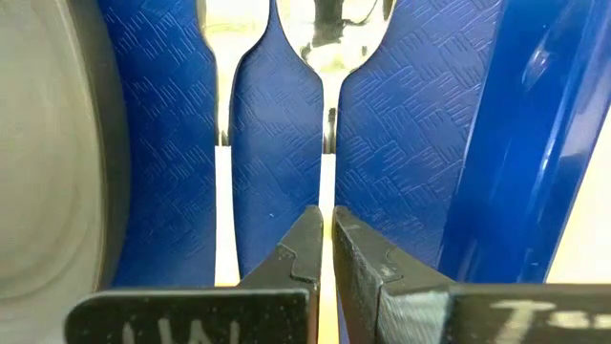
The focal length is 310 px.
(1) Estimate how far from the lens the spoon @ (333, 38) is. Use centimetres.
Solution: I'd say 9.0 centimetres.
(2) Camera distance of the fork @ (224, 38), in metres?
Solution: The camera is 0.095 metres from the fork @ (224, 38).
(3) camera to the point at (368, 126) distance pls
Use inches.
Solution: Roughly 3.9 inches from the viewpoint.
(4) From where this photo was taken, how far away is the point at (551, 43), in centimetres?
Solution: Somewhere near 8.8 centimetres.
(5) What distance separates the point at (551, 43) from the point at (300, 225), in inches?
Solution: My estimate is 3.5 inches.
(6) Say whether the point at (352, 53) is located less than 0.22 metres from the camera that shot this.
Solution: Yes
